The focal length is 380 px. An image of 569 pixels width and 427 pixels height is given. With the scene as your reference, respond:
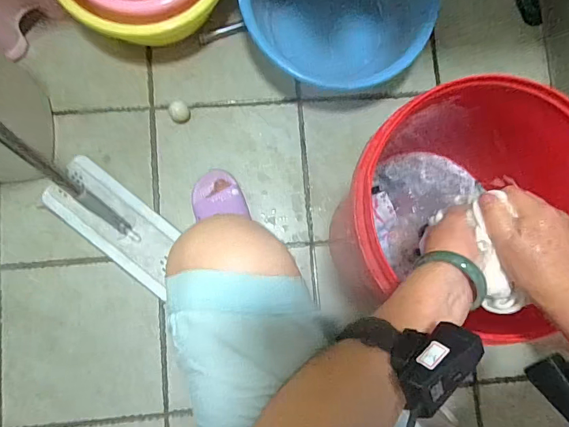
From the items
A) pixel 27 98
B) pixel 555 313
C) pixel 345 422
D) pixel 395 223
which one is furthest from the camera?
pixel 27 98

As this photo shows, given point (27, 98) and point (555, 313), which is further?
point (27, 98)

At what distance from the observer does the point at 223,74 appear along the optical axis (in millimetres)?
813

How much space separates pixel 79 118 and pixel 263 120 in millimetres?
366

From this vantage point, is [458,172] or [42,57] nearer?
[458,172]

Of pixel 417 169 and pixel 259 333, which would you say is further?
pixel 417 169

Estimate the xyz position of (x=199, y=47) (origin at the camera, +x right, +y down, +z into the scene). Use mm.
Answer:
(-176, -344, 822)

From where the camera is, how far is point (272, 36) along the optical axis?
0.828 m

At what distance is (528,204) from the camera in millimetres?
364

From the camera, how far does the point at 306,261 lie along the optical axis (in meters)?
0.752

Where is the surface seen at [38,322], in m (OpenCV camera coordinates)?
(-0.466, 0.208, 0.707)

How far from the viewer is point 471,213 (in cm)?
38.5

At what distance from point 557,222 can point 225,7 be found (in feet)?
2.368

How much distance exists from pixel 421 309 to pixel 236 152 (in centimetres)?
55.3

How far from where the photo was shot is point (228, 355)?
256 mm

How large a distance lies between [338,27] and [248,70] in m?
0.210

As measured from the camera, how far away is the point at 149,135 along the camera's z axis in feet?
2.571

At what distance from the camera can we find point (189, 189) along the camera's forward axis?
0.769 meters

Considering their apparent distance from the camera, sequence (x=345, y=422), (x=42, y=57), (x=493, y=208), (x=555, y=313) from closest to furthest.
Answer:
(x=345, y=422) < (x=555, y=313) < (x=493, y=208) < (x=42, y=57)

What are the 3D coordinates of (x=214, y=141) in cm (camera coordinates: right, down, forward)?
(-14.2, -14.5, 78.7)

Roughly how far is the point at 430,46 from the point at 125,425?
98.5 centimetres

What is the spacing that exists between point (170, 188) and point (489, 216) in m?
0.585

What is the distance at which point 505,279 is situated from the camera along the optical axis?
36.4 centimetres
